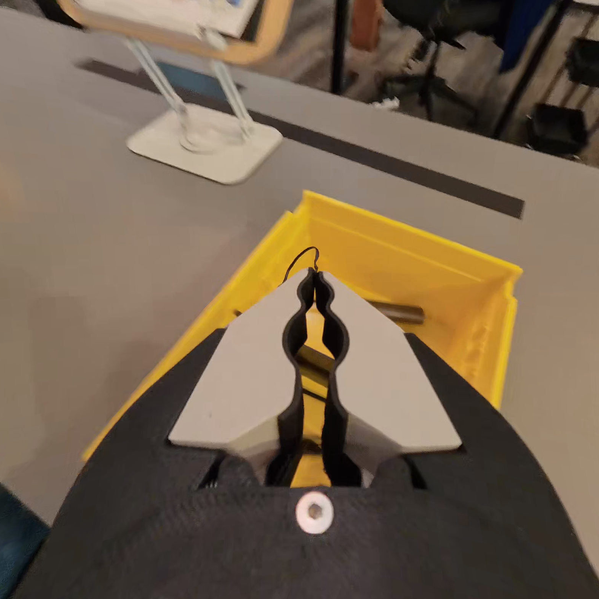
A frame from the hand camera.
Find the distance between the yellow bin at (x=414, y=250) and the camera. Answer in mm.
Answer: Estimated at 292 mm.
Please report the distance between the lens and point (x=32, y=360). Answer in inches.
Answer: 13.2 in or so.
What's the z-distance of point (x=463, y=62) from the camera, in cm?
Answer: About 232.3 cm.
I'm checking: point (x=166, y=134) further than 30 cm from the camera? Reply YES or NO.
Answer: YES
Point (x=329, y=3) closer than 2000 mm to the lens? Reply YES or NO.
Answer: NO
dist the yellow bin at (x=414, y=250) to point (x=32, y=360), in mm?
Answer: 409 mm
